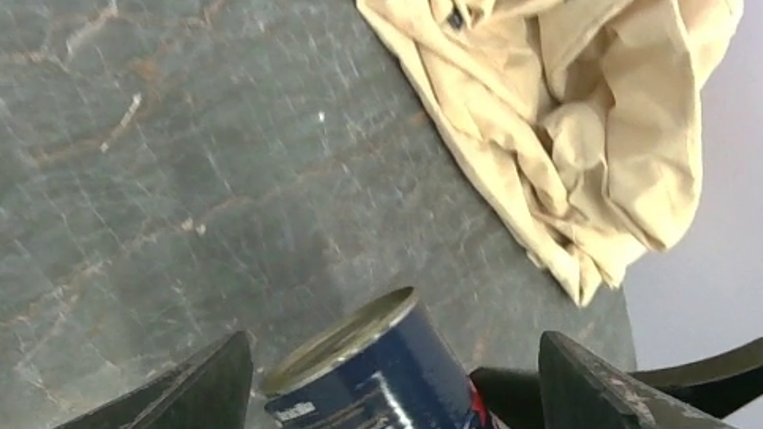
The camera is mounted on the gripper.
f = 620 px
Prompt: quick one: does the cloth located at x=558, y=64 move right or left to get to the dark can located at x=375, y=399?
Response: left

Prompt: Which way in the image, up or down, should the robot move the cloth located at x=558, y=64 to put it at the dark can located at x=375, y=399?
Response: down

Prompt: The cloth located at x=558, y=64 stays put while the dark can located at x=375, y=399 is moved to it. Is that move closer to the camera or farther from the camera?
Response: farther

